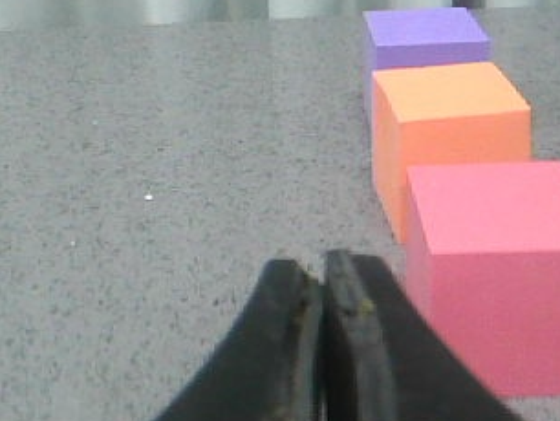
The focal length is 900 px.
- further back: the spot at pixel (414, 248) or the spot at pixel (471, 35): The spot at pixel (471, 35)
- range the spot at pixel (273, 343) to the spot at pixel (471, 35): 40.0 centimeters
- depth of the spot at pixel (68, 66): 62.0 centimeters
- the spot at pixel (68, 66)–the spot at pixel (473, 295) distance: 40.6 centimeters
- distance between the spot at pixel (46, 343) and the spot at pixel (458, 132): 18.6 centimeters
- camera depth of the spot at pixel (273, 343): 9.7 centimeters
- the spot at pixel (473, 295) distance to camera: 29.5 centimeters
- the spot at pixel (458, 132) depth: 37.7 centimeters
